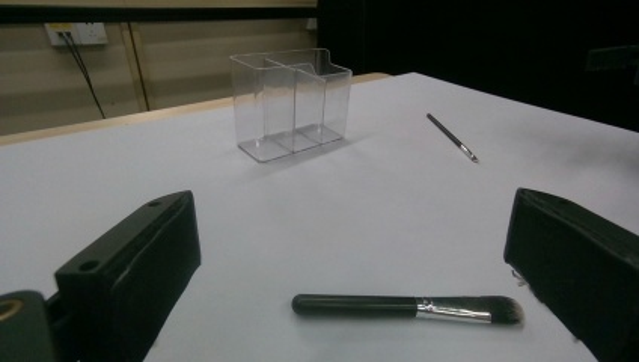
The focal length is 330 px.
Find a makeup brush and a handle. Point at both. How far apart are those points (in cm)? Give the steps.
Makeup brush: at (496, 309), depth ≈ 20.2 cm
Handle: at (311, 305), depth ≈ 19.6 cm
Gap in the image plane ≈ 11.5 cm
Depth gap = 20.2 - 19.6 = 0.6 cm
Total distance = √(gap in the image plane² + depth gap²) = √(11.5² + 0.6²) = 11.5 cm
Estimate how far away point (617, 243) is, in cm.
6.3
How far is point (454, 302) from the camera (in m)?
0.207
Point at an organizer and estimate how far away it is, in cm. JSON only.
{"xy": [291, 86], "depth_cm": 32.8}
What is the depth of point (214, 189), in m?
0.308
